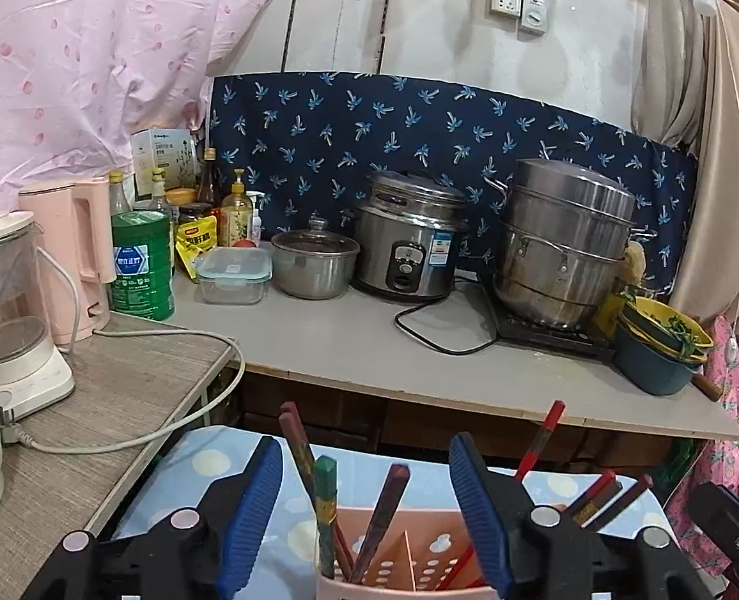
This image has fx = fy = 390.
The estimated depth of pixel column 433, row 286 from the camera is 0.848 m.
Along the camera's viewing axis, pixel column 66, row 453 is 0.295 m out.
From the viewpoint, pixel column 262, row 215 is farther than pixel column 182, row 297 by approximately 0.411 m.
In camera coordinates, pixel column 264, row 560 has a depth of 0.306 m.
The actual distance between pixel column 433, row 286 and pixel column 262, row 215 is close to 0.597 m.
